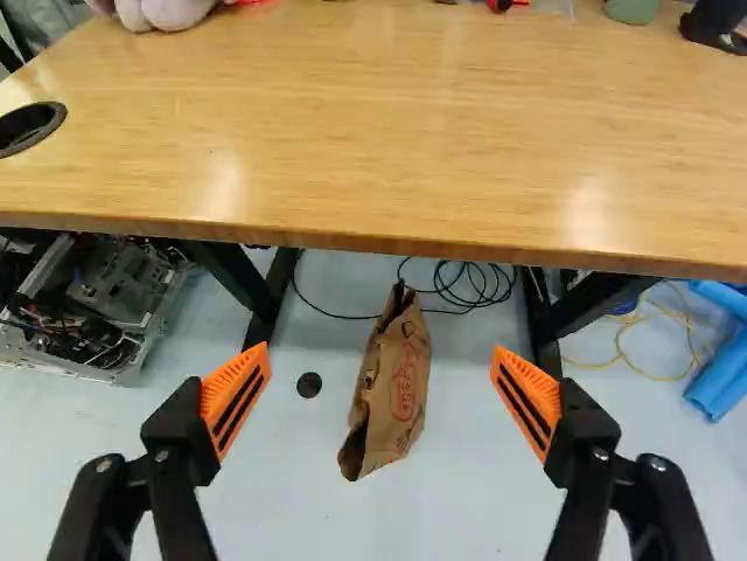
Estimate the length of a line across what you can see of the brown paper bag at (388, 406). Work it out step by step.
Physical size ≈ 34.9 cm
Edge pixels: (372, 470), (417, 297)
Size in pixels = √((417 - 372)² + (470 - 297)²) = 179 px
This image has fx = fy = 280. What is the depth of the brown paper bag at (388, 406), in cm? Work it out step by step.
Distance = focal length × physical size / size in pixels = 280 × 34.9 / 179 = 54.6 cm
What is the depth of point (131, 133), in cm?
24.8
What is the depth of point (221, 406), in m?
0.12
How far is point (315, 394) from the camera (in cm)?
81.6
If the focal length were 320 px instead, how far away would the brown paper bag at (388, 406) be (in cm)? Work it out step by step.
Distance = focal length × physical size / size in pixels = 320 × 34.9 / 179 = 62.4 cm
